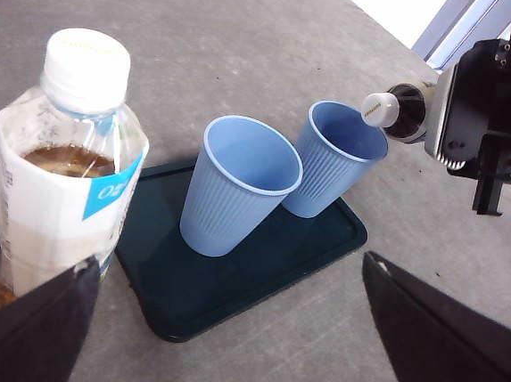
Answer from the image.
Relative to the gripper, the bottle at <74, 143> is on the left.
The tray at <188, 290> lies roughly 226 mm from the fingertips.
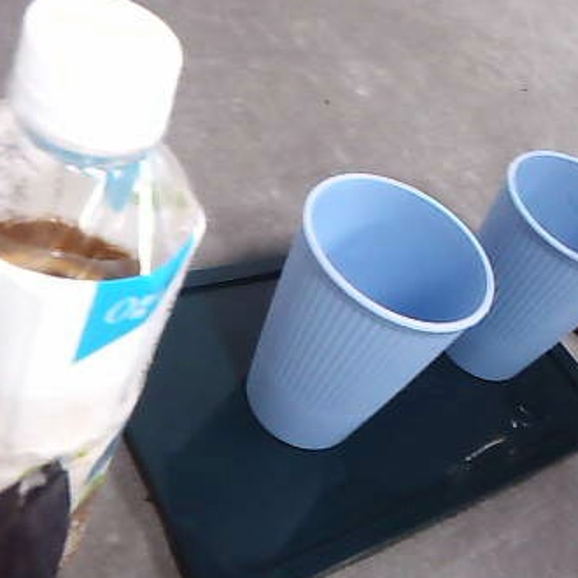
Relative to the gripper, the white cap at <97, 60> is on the left.
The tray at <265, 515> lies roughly 226 mm from the fingertips.
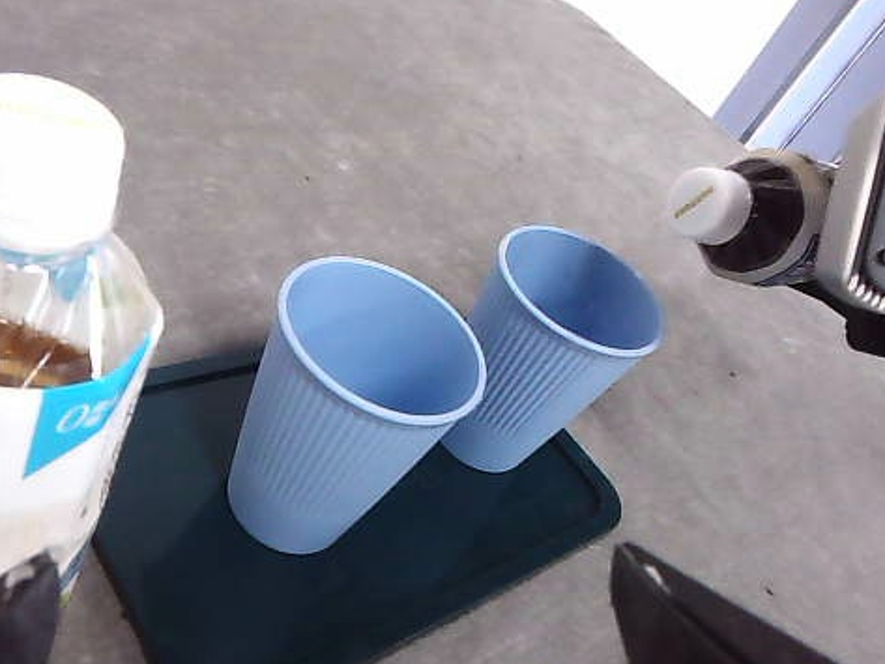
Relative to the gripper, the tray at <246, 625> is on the left.
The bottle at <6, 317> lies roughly 85 mm from the fingertips.
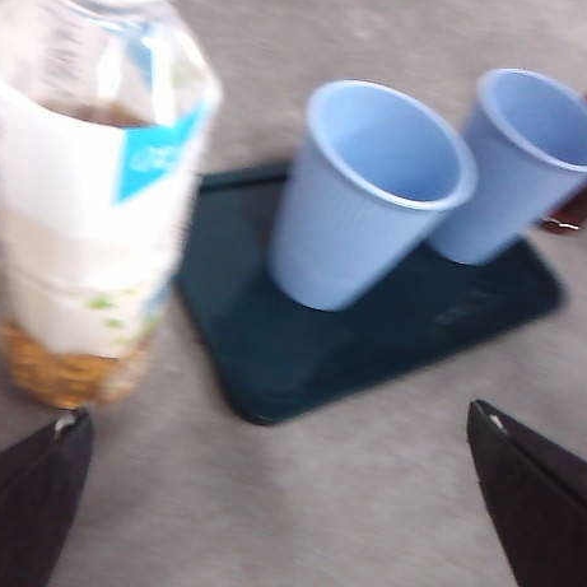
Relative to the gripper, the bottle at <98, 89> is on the left.
